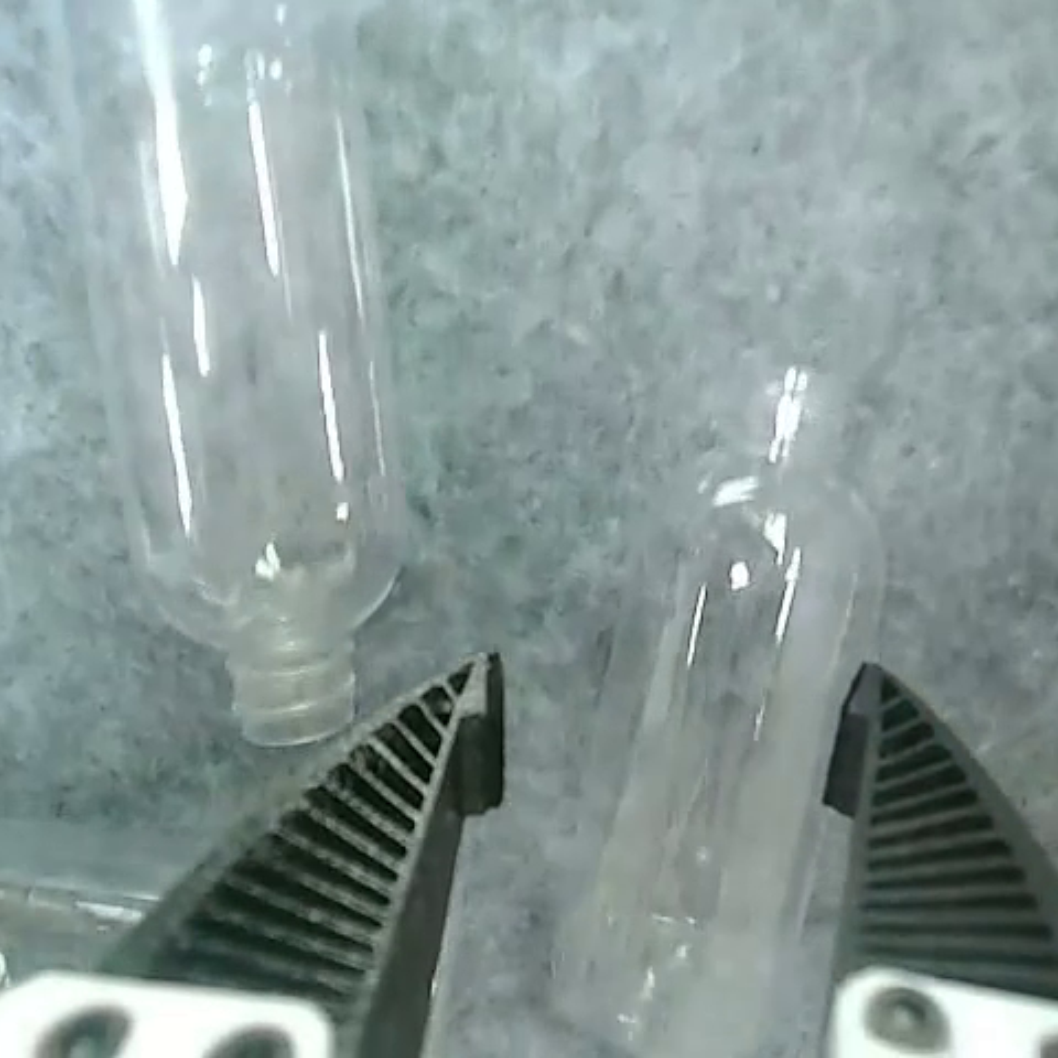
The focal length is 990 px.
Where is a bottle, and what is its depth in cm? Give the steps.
Pixel: (212, 120)
Edges: (107, 380), (385, 346)
Span in pixels = sqrt((385 - 107)^2 + (380 - 346)^2) = 280 px
Physical span ≈ 4.8 cm
Distance from the camera = focal length * physical span / span in pixels = 990 * 4.8 / 280 = 17.0 cm
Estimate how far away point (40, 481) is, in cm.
17.4
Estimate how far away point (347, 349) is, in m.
0.175
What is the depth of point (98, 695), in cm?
18.1
